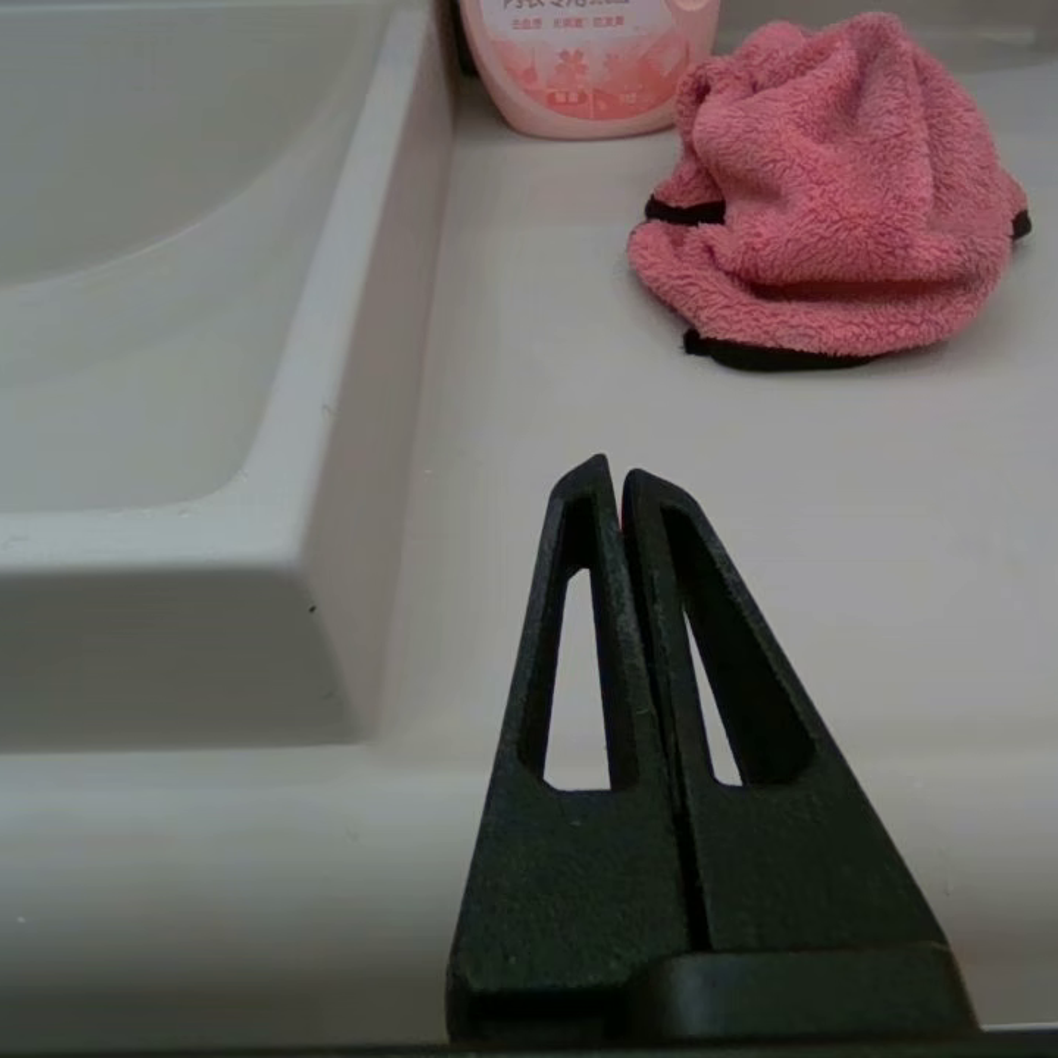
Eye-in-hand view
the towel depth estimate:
28.3 cm
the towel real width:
12.2 cm
